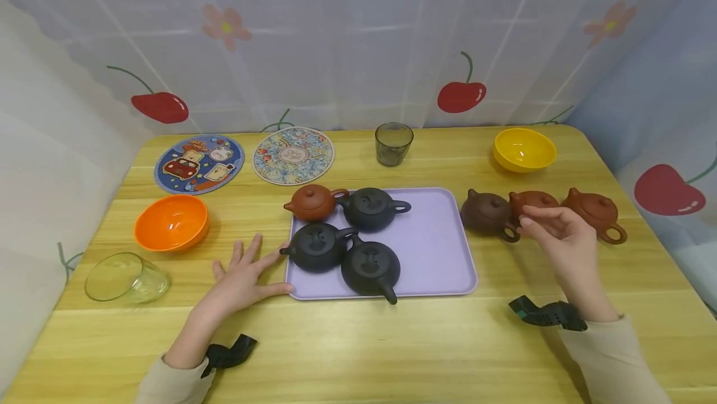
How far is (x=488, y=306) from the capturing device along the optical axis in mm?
411

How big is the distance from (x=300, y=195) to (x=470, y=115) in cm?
43.3

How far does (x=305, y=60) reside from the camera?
18.78 inches

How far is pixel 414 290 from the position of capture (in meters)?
0.423

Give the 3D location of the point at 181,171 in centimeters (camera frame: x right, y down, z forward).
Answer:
(-36.6, -7.0, 55.8)

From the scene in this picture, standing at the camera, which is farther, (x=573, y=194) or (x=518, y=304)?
(x=573, y=194)

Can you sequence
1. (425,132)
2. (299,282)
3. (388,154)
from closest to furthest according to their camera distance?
(299,282)
(388,154)
(425,132)

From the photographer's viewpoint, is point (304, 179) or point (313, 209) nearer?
point (313, 209)

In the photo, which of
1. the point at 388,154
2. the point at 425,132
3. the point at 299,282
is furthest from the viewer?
the point at 425,132

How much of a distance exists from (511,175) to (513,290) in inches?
10.15

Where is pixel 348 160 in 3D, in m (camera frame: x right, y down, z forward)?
(-0.017, -0.098, 0.572)

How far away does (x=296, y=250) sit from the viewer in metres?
0.421

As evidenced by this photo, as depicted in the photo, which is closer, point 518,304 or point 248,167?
point 518,304

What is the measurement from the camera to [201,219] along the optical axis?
45.6cm

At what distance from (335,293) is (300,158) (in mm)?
316

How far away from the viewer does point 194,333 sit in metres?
0.320

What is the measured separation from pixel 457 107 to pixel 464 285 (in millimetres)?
412

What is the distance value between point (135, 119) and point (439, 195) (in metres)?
0.640

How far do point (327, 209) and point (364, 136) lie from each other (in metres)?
0.248

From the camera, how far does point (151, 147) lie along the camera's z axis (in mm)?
599

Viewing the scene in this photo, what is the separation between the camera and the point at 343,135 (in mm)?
614

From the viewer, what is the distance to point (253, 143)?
60.5 cm

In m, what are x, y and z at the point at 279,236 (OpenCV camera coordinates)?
(-0.138, 0.069, 0.482)
